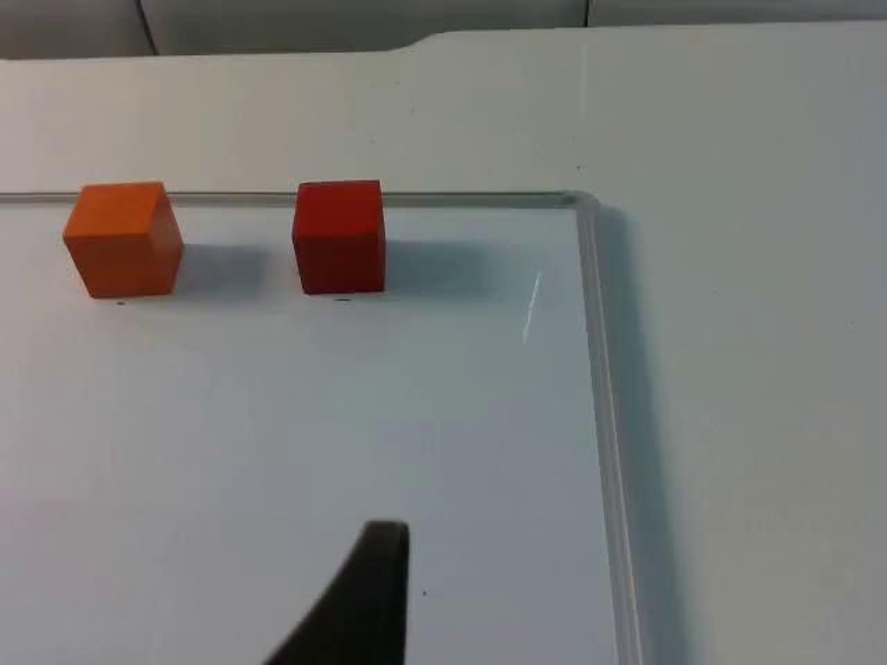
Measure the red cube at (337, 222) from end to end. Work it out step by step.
Physical size ~ 6.7 cm
Opposite edges: (336, 181), (340, 292)
Size in pixels = sqrt((340 - 336)**2 + (292 - 181)**2) = 111 px
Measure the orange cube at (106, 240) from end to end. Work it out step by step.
Physical size ~ 7.1 cm
Opposite edges: (66, 242), (180, 237)
Size in pixels = sqrt((180 - 66)**2 + (242 - 237)**2) = 114 px
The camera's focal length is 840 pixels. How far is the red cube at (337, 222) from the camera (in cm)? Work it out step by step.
Distance = focal length * physical size / size in pixels = 840 * 6.7 / 111 = 50.7 cm
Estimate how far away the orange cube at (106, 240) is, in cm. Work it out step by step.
Distance = focal length * physical size / size in pixels = 840 * 7.1 / 114 = 52.3 cm
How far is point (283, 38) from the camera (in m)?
0.789
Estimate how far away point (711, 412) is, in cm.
46.0
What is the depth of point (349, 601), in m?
0.092
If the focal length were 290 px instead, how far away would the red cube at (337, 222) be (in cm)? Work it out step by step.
Distance = focal length * physical size / size in pixels = 290 * 6.7 / 111 = 17.5 cm
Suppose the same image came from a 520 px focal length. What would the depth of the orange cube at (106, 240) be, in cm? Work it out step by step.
Distance = focal length * physical size / size in pixels = 520 * 7.1 / 114 = 32.4 cm
